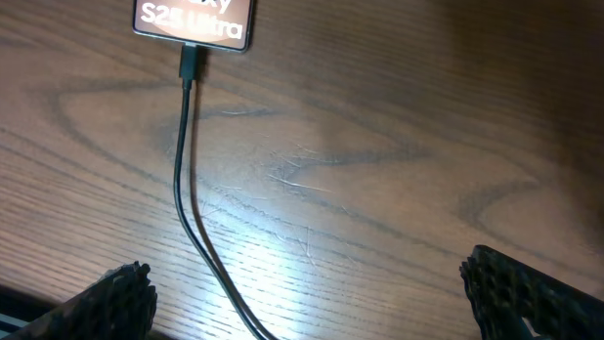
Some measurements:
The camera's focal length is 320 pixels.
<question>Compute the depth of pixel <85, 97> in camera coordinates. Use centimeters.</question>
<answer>approx. 23.9 centimetres</answer>
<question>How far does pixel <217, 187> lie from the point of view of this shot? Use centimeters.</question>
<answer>approx. 23.9 centimetres</answer>
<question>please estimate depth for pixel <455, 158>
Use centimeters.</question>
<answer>approx. 22.8 centimetres</answer>
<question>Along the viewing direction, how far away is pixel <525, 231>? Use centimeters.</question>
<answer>approx. 23.0 centimetres</answer>
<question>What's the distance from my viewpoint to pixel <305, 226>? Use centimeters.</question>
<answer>approx. 23.8 centimetres</answer>
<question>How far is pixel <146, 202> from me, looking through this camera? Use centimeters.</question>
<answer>approx. 24.3 centimetres</answer>
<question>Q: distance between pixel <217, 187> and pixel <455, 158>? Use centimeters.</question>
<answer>approx. 17.6 centimetres</answer>
